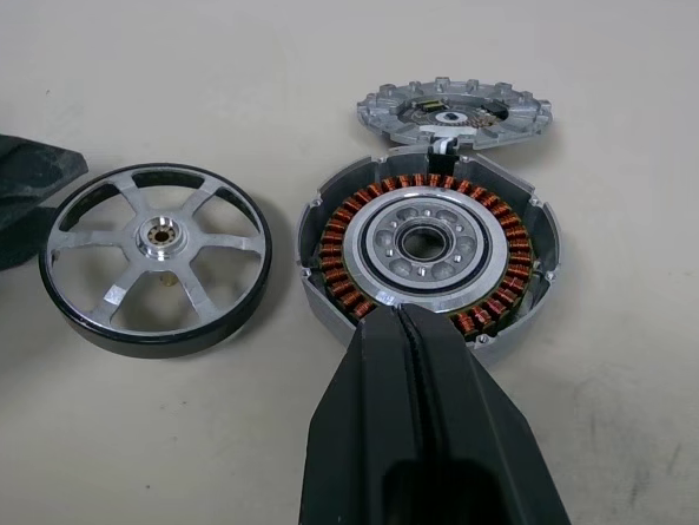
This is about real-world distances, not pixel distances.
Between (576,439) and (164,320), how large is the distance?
14.9cm

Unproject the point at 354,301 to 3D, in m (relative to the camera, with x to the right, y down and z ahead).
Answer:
(0.002, 0.013, 0.159)

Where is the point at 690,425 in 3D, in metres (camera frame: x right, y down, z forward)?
(0.106, 0.050, 0.143)

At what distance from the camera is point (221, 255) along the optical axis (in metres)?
0.191

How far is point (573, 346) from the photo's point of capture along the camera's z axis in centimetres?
16.3

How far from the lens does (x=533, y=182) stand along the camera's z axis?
213mm

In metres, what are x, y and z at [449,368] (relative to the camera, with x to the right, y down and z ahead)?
(0.015, 0.015, 0.068)

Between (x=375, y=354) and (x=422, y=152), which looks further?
(x=422, y=152)

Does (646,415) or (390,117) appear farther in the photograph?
(390,117)

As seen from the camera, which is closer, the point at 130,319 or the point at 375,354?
the point at 375,354

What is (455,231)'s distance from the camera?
0.171 meters

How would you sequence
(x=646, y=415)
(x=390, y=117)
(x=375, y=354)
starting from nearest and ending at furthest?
(x=375, y=354) < (x=646, y=415) < (x=390, y=117)

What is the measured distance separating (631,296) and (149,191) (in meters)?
0.195

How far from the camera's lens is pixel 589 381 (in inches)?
6.07

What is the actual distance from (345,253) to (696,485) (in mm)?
127

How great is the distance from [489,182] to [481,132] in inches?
1.14

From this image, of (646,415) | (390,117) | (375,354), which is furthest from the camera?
(390,117)

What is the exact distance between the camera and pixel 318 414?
6.8 centimetres

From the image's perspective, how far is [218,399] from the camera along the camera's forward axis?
0.519 ft

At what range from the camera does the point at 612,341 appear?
162 mm

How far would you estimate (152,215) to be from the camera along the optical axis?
17.9 cm

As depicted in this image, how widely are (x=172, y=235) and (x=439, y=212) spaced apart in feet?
0.337
